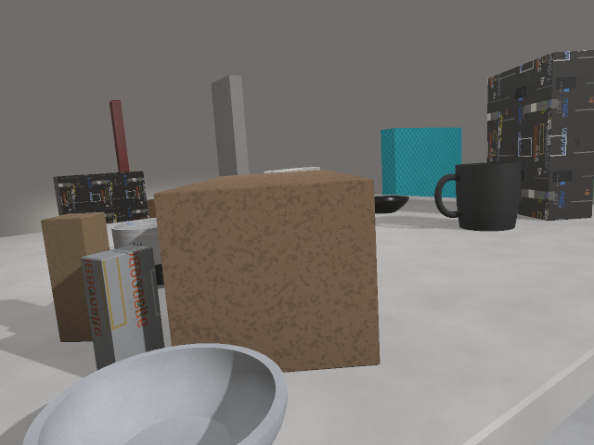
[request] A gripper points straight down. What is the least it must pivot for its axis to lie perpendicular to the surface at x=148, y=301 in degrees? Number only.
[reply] 90
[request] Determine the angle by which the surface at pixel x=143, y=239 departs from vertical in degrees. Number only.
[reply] 1
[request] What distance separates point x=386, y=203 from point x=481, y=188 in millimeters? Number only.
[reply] 237
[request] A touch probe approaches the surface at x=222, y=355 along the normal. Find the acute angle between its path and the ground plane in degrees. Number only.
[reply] 8
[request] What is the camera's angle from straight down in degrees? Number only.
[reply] 81
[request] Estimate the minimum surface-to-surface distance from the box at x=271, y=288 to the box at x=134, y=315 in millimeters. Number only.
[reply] 12
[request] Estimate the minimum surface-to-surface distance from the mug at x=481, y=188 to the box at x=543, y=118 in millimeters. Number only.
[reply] 60
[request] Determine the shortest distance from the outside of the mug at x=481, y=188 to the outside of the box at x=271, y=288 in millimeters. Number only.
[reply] 226
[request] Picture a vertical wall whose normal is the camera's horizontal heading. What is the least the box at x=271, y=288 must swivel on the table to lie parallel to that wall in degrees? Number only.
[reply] 88
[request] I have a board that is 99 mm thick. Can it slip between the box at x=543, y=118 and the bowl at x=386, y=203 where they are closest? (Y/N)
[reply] Y
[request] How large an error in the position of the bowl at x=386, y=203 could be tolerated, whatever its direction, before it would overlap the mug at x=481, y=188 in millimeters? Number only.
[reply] 160
